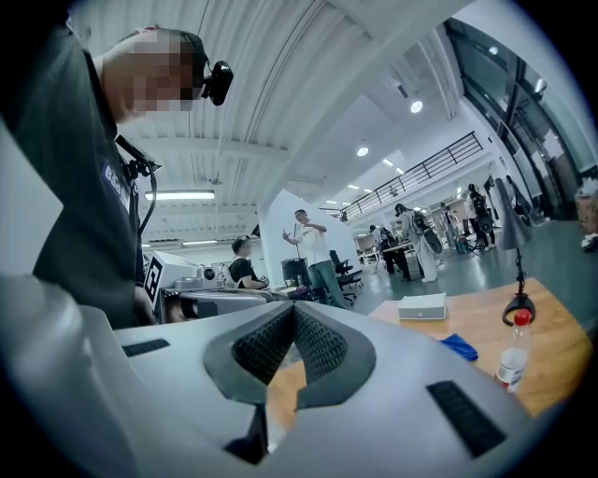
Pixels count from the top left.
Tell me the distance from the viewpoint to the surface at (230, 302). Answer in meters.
approximately 0.13 m
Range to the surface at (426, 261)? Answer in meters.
approximately 1.89 m
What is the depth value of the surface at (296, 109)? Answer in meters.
approximately 1.46 m
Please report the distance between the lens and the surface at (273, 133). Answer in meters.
approximately 1.77 m
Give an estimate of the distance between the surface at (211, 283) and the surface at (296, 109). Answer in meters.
approximately 2.12 m
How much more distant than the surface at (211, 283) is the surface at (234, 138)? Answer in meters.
approximately 1.48 m
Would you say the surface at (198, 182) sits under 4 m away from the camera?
yes
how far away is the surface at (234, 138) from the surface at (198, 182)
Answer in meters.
approximately 1.23 m
